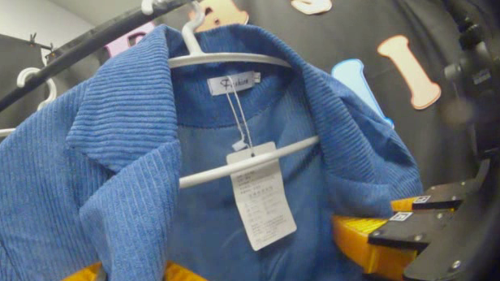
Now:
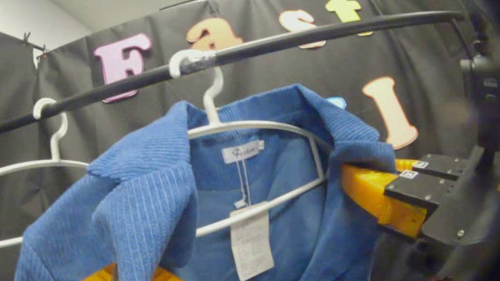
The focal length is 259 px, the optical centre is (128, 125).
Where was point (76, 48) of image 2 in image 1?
[83, 43]
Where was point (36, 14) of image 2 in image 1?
[41, 17]
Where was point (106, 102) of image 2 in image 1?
hidden
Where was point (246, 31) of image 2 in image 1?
[249, 4]
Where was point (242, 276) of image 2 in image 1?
[255, 242]
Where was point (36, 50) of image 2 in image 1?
[43, 50]
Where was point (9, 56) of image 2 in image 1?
[18, 58]
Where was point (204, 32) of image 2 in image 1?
[208, 11]
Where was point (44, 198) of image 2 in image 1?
hidden
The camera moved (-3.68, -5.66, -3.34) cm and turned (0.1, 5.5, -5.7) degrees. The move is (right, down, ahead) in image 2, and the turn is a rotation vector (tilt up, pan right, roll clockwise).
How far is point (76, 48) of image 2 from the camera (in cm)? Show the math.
Same point in image 1: (83, 43)
Lens distortion: too large to triangulate
Depth ~ 133.5 cm
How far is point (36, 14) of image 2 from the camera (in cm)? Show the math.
Same point in image 1: (41, 17)
Lens distortion: too large to triangulate
Depth ~ 212.9 cm
